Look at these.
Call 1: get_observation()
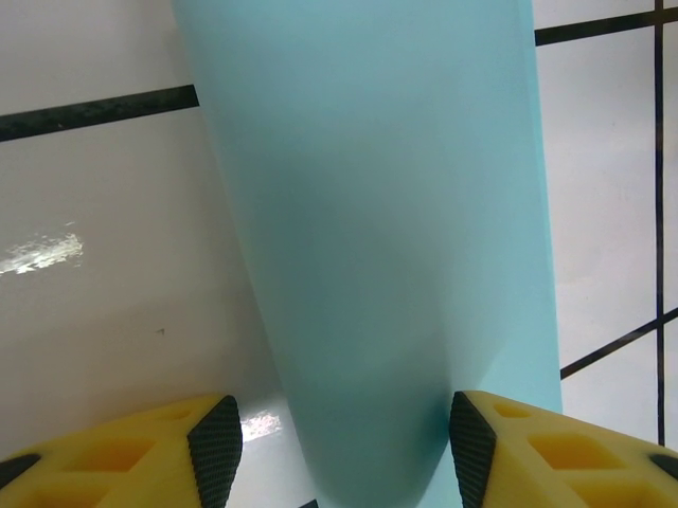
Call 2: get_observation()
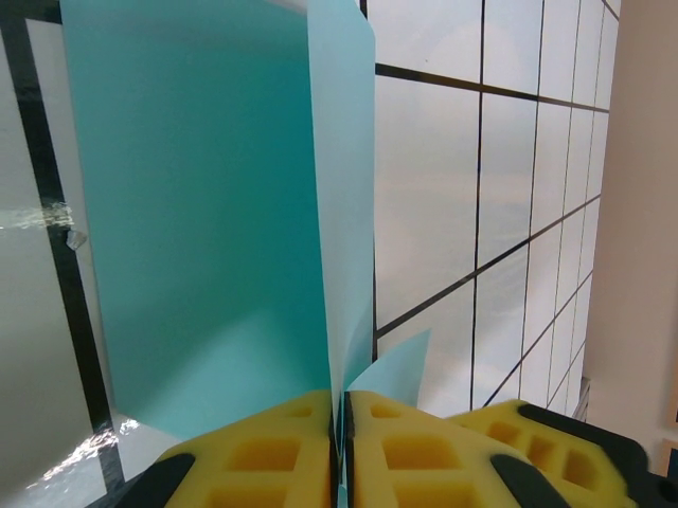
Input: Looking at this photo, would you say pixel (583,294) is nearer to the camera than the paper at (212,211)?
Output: no
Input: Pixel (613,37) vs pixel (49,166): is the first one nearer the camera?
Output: no
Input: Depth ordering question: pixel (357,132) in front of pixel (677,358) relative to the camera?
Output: yes
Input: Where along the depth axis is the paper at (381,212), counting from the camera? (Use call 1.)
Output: I'd say 9.5 centimetres.
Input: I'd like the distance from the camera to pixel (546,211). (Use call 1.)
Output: Approximately 11.8 centimetres.
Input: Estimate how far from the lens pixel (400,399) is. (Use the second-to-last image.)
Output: It's 10.5 centimetres away.
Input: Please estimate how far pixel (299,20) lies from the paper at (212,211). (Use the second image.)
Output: roughly 6.0 centimetres
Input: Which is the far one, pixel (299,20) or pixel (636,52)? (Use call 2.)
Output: Pixel (636,52).
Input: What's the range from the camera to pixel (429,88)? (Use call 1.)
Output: It's about 9.5 centimetres away.
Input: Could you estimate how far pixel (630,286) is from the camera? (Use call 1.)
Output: I'd estimate 13.9 centimetres.
